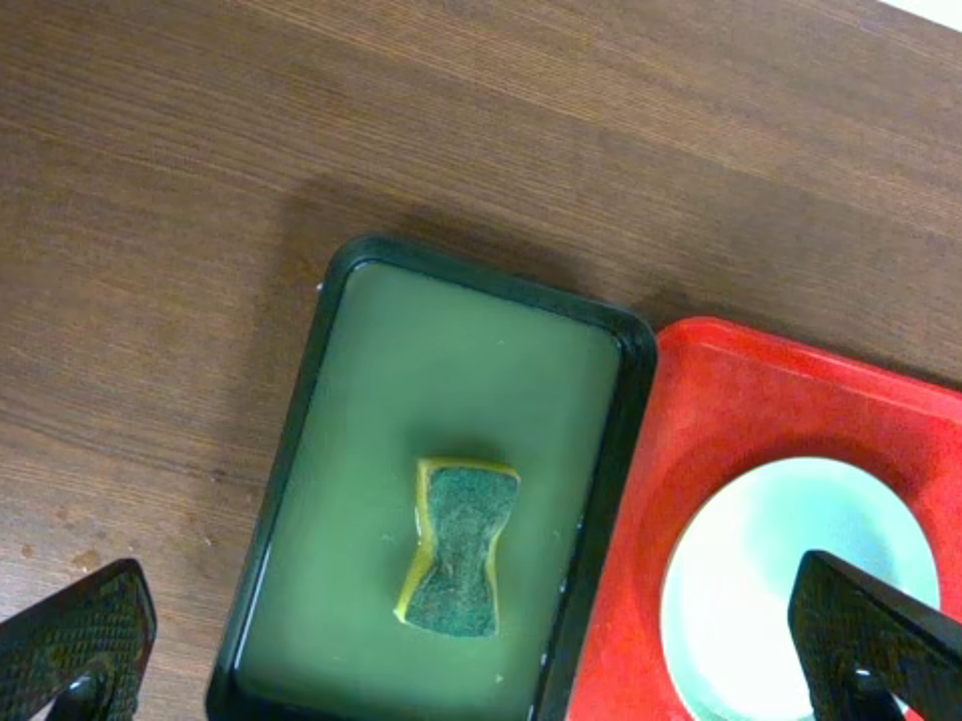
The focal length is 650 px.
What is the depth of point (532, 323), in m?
0.391
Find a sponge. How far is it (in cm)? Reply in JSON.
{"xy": [467, 489], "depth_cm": 35.7}
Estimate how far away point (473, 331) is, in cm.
38.6
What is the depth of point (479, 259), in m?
0.396
